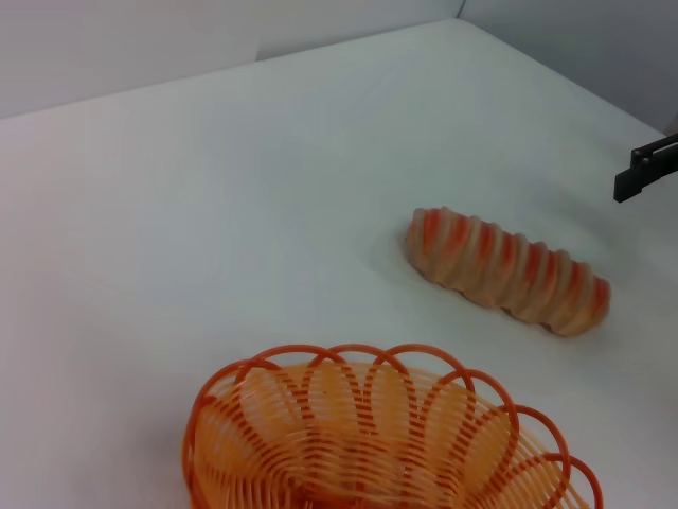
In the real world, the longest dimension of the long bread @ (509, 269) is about 13.6cm.
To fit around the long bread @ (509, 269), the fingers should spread 5.5cm.
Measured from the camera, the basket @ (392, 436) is 31.5cm away.
